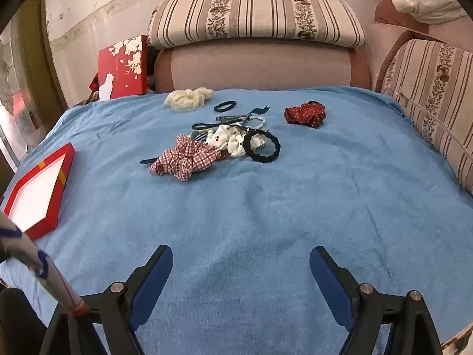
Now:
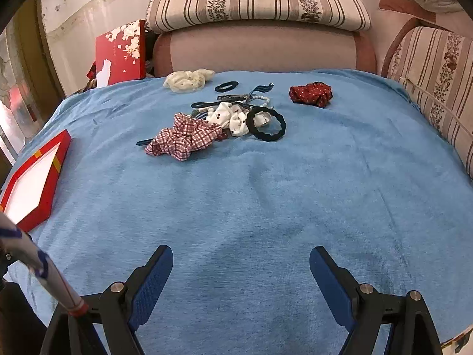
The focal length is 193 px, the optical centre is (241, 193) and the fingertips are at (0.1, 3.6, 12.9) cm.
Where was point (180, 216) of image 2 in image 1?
[182, 233]
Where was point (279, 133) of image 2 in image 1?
[273, 155]
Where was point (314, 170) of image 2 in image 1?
[306, 189]
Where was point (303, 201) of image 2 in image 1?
[293, 220]
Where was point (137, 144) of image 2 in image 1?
[141, 163]
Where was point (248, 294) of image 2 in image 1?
[243, 301]
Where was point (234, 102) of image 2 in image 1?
[232, 124]
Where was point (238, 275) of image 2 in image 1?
[234, 286]
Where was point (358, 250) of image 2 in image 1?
[343, 264]
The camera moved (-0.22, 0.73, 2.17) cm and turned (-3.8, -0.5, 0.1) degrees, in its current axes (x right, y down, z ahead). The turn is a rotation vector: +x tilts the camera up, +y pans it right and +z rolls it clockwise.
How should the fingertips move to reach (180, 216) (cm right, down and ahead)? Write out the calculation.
In image 1: (182, 233)
Lens distortion: small
With the camera's turn undone = (182, 233) rotated by (3.8, 0.5, -0.1) degrees = (185, 220)
Parallax in x = 185 - 180 = 5 px, too small to triangulate
Estimated depth ≈ 18.7 cm
Right of the camera ≈ -6.1 cm
Down from the camera ≈ 2.4 cm
From the fingertips = (right, down, depth) - fingertips = (-6.1, 2.4, 18.7) - (0.1, 3.6, 12.9) = (-6.2, -1.2, 5.8) cm
Between the fingers? no
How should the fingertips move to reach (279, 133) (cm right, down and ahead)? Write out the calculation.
In image 1: (273, 155)
Lens distortion: small
With the camera's turn undone = (273, 155) rotated by (3.8, 0.5, -0.1) degrees = (275, 141)
Parallax in y = 141 - 133 = 8 px, too small to triangulate
Estimated depth ≈ 26.1 cm
Right of the camera ≈ 5.3 cm
Down from the camera ≈ -8.4 cm
From the fingertips = (right, down, depth) - fingertips = (5.3, -8.4, 26.1) - (0.1, 3.6, 12.9) = (5.2, -12.0, 13.2) cm
Between the fingers? no
